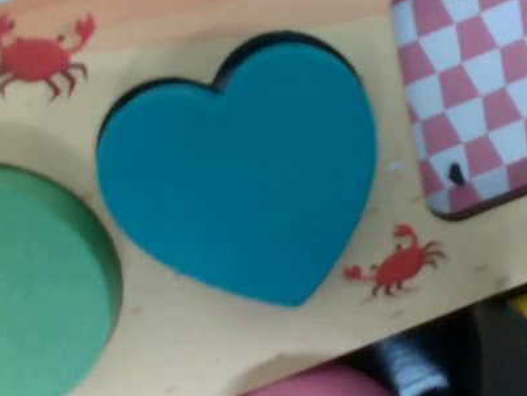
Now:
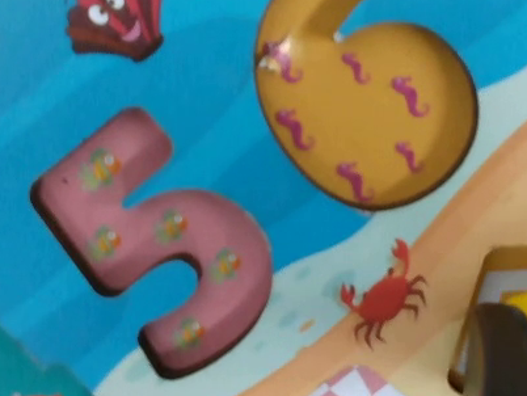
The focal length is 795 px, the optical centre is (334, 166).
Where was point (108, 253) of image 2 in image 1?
out of view
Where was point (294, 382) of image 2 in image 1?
out of view
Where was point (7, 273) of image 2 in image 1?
out of view
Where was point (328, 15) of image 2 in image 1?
out of view
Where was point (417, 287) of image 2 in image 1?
out of view
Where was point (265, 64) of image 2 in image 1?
out of view
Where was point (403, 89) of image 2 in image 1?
out of view
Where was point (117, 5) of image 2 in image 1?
out of view
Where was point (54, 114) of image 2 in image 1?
out of view
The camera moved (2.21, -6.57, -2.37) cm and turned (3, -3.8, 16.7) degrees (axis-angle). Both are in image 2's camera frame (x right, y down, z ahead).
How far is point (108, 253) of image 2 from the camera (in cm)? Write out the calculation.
In image 1: out of view, so can't triangulate
Depth by eye ~ 12.2 cm
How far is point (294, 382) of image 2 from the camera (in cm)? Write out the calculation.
In image 1: out of view, so can't triangulate
Depth by eye ~ 12.7 cm
